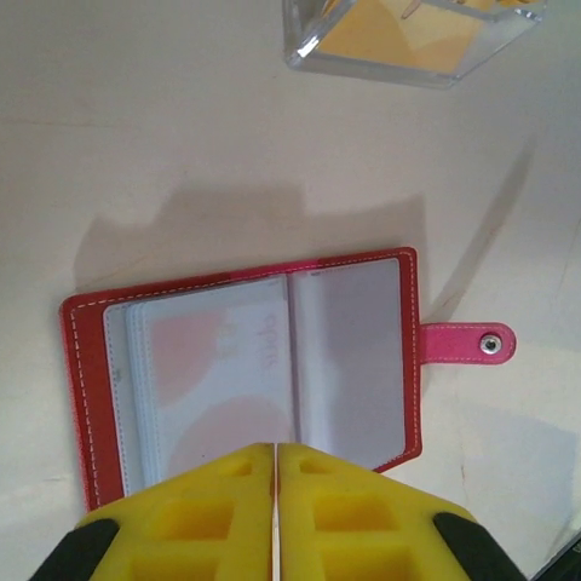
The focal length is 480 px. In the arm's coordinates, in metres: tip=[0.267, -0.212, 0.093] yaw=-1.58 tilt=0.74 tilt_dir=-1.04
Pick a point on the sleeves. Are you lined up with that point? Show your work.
Sleeves: at (346, 352)
Where the gripper would land if lowered vertically: (143, 390)
Error right in the picture ≈ 0.090 m
Error up in the picture ≈ -0.002 m
Picture right, in the arm's axes = (cos(yaw), sin(yaw)) = (cos(-1.58), sin(-1.58)) = (-0.009, -1.000)
Picture up, in the arm's axes = (-sin(yaw), cos(yaw)) = (1.000, -0.009)
Move = error right × picture right + error up × picture up = 0.090 × (-0.009, -1.000) + (-0.002) × (1.000, -0.009) = (-0.003, -0.090) m
Target = tip + move = (0.267, -0.212) + (-0.003, -0.090) = (0.264, -0.302) m
Distance to move = √((-0.003)² + (-0.090)²) = 0.090 m
Lined up (within 0.02 m)? 0.090 ≥ 0.02, so no
